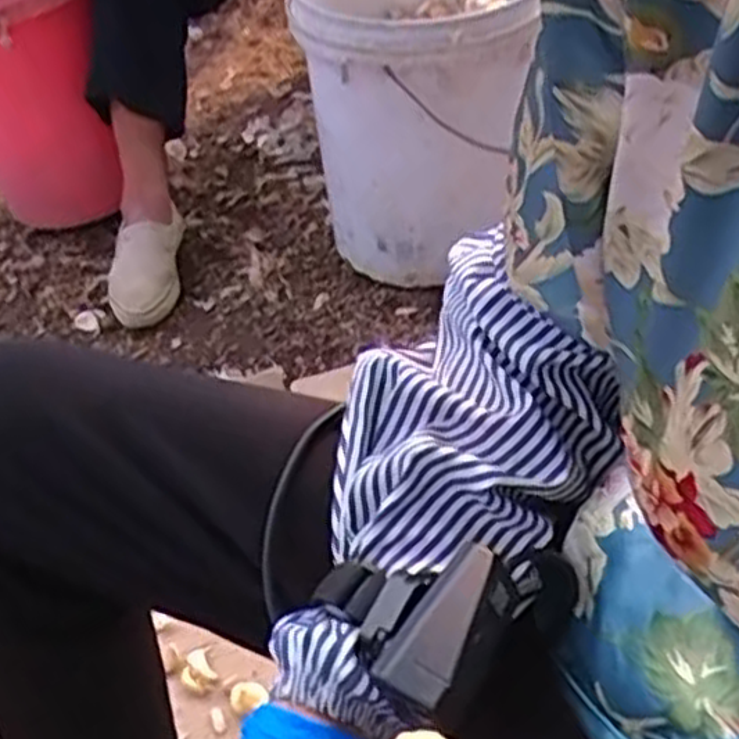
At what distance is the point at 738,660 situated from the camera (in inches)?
12.63

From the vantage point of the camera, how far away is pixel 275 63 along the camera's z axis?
1.92 m

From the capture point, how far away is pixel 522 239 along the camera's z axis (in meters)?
0.39

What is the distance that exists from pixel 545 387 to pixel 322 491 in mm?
120

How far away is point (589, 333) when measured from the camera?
1.208 ft

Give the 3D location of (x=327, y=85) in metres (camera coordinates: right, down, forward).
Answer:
(-0.052, -0.352, 1.161)

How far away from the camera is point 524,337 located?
1.402ft

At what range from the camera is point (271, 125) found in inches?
68.19

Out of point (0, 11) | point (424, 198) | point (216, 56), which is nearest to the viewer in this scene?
point (424, 198)

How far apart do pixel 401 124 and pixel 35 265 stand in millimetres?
676

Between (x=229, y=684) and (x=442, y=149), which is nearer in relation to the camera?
(x=229, y=684)

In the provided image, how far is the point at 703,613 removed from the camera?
33.6 centimetres

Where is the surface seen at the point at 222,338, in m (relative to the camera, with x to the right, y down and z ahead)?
(-0.199, -0.041, 1.264)

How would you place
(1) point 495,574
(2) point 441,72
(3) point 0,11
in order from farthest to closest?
(3) point 0,11 → (2) point 441,72 → (1) point 495,574

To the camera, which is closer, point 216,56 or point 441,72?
point 441,72

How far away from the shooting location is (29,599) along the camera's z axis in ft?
1.64

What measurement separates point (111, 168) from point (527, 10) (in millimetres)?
840

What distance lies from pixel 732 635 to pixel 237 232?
1237 mm

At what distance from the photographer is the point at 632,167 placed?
295mm

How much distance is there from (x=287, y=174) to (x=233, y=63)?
1.880 ft

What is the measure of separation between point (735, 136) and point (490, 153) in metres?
0.95

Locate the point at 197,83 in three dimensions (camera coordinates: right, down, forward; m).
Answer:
(-0.350, -0.582, 1.902)

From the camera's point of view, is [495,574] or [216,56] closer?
[495,574]
